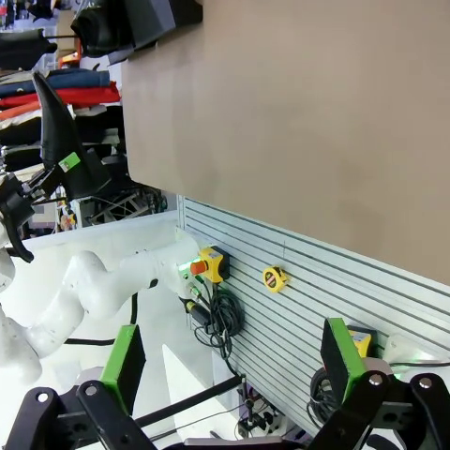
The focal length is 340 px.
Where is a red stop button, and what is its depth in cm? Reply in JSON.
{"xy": [199, 266], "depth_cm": 93.6}
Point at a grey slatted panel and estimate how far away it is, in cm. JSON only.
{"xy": [378, 291], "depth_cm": 56.0}
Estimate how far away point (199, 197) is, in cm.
74.0
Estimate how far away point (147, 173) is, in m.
0.96
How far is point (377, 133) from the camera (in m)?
0.36
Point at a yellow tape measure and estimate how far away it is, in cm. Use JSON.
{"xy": [275, 277], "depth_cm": 76.9}
